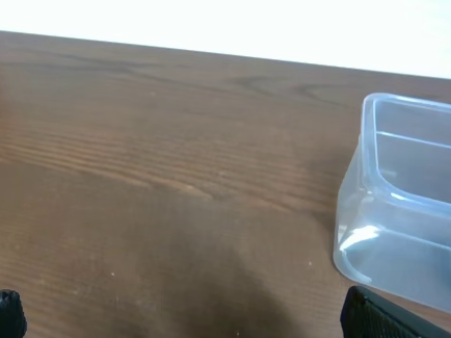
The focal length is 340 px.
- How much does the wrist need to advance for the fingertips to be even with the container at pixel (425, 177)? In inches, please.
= 8.2
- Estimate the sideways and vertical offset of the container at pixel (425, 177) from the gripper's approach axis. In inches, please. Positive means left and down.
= [-9.0, 2.1]
